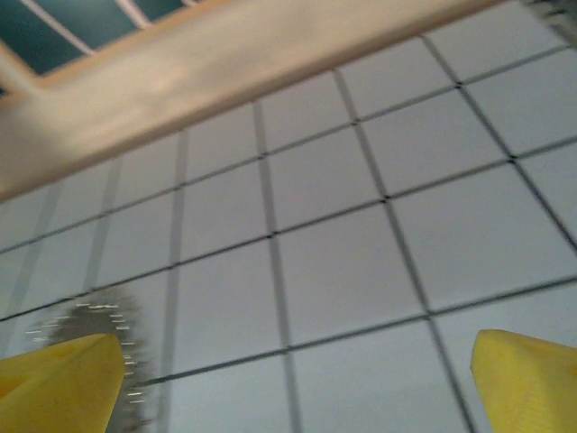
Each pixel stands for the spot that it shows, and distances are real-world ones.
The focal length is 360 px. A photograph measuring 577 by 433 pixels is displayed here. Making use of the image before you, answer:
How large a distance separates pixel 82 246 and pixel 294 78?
12.45 inches

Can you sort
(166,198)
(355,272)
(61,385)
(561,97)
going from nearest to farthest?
(61,385) → (355,272) → (561,97) → (166,198)

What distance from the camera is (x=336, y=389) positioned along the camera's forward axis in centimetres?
22.9

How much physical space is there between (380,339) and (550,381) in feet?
0.582

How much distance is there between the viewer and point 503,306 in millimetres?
221

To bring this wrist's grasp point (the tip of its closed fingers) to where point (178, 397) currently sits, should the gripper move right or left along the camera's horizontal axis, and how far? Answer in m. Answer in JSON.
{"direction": "left", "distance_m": 0.084}

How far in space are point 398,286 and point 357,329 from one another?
4.2 cm

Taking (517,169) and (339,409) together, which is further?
(517,169)

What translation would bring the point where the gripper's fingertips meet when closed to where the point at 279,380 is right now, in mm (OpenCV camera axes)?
(-8, 75, 151)

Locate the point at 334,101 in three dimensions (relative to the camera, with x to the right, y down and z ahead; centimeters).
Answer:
(4.9, -12.7, 38.1)

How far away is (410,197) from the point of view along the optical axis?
0.940 feet

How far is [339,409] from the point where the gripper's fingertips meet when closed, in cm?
15.7

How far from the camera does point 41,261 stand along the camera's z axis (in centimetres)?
40.7

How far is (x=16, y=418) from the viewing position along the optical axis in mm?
60

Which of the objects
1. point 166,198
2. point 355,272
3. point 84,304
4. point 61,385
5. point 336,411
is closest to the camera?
point 61,385

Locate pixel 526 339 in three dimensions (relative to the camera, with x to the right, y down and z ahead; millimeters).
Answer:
(56, 28, 82)

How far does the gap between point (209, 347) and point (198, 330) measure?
0.019 m

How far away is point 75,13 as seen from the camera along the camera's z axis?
360 millimetres

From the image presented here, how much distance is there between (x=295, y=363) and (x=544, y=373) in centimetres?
19.7

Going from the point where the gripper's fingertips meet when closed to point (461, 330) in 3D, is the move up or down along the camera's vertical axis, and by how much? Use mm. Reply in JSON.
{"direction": "down", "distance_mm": 35}

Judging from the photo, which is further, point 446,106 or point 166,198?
point 166,198

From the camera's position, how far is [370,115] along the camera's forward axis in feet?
1.154

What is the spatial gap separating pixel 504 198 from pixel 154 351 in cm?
29.7

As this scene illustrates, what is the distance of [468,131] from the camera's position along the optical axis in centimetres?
30.2

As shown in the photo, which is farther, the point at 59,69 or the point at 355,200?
the point at 59,69

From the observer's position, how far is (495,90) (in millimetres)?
315

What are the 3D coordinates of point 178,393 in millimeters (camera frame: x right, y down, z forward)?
(-81, 129, 263)
